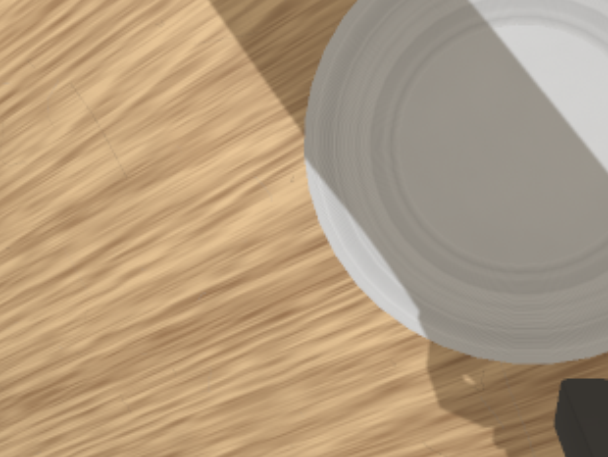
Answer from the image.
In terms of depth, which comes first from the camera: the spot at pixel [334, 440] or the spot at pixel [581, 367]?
Between the spot at pixel [581, 367] and the spot at pixel [334, 440], the nearer to the camera turns out to be the spot at pixel [581, 367].
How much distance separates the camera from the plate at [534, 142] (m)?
The distance between the lens and the plate at [534, 142] is 0.339m.
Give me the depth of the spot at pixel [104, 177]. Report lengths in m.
Measured from the camera, the spot at pixel [104, 177] is 0.432m away.
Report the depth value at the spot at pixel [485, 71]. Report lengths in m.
The depth at the spot at pixel [485, 71] is 0.339m.
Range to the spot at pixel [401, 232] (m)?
From the viewpoint of this photo, the spot at pixel [401, 232] is 0.367m away.
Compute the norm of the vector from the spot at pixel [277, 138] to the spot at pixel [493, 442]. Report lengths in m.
The spot at pixel [277, 138] and the spot at pixel [493, 442] sit about 0.191m from each other.
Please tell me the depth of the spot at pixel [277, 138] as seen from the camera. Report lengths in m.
The spot at pixel [277, 138] sits 0.388m from the camera.
